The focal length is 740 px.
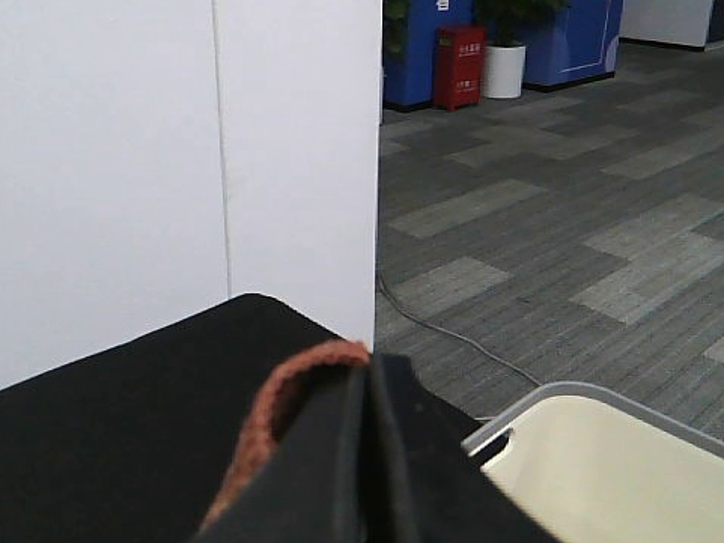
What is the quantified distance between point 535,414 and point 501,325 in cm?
197.5

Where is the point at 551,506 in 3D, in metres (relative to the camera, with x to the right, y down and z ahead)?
(0.180, 0.221, 0.729)

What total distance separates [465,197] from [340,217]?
7.839 feet

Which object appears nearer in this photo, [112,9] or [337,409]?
[337,409]

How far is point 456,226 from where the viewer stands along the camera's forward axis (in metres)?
3.427

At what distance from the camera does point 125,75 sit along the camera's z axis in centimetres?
102.8

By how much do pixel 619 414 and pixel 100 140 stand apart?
76.4cm

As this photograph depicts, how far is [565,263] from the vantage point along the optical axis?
306.9 centimetres

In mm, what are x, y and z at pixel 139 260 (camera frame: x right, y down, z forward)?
(-346, -17, 1156)

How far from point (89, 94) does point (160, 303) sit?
1.194 ft

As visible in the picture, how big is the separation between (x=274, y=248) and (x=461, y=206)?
7.825 feet

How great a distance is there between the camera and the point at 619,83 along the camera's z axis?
6.080m

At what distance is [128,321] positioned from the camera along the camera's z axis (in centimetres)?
118.1

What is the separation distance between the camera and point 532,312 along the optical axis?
8.906 ft

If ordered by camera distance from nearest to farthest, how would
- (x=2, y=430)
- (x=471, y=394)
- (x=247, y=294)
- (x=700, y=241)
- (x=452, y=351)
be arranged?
(x=2, y=430) < (x=247, y=294) < (x=471, y=394) < (x=452, y=351) < (x=700, y=241)

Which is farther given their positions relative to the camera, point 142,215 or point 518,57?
point 518,57

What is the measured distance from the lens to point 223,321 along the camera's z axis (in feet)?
3.889

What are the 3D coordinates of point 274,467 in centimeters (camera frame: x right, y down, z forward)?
(-1.0, 2.2, 8.5)

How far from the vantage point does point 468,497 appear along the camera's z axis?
79mm

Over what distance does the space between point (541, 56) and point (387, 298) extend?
381.7 cm

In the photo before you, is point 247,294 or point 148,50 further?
point 247,294

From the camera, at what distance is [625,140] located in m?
4.649

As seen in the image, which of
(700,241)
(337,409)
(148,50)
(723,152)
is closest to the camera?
(337,409)
